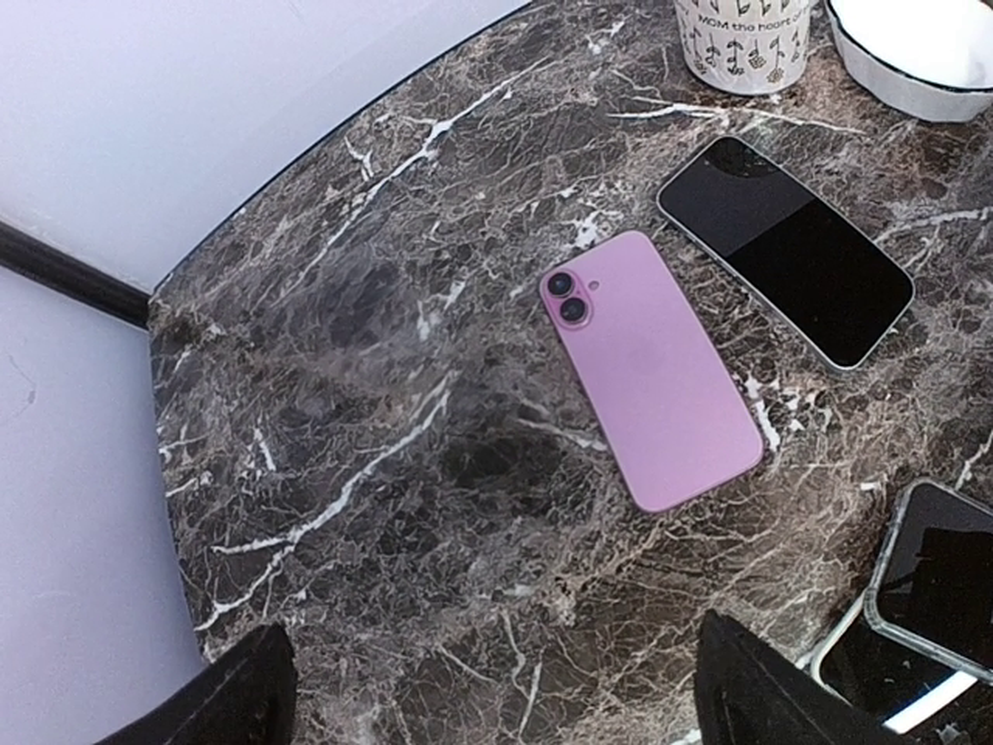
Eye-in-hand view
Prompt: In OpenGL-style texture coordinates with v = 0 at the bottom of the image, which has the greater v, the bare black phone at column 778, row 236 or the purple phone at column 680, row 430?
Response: the bare black phone

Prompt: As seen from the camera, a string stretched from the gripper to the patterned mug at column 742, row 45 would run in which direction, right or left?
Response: right

